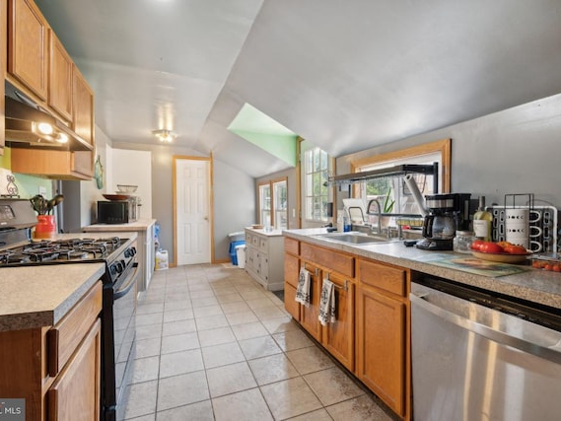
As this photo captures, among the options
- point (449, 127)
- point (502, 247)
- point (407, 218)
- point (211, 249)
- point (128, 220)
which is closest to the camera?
point (502, 247)

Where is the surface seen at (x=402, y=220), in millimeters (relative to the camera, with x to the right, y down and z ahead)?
(952, 76, 2155)

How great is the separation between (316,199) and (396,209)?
1.47m

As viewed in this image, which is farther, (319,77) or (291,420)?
(319,77)

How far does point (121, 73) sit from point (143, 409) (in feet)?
8.28

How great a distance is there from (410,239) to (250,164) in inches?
131

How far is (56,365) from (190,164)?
4.72 m

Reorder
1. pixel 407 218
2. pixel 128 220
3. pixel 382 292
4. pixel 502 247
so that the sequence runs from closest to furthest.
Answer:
pixel 502 247
pixel 382 292
pixel 407 218
pixel 128 220

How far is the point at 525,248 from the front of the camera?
132 cm

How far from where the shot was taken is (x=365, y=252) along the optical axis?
162 centimetres

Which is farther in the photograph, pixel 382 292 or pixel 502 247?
pixel 382 292

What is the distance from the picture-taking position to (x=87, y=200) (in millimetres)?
3087

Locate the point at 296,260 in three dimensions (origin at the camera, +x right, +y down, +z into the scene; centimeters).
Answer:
(14, 46, 247)

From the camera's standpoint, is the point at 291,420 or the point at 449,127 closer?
the point at 291,420

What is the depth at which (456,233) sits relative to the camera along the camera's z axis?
1.65 meters

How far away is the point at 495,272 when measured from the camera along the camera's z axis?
1.09 meters

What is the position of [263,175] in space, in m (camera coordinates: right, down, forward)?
(-0.33, -0.67, 5.25)

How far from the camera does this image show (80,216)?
2.83m

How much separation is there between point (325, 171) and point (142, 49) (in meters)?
2.33

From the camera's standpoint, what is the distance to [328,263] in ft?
6.52

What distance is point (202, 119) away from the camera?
3.60 metres

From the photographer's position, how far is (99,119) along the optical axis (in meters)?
3.45

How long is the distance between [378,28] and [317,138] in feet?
4.71
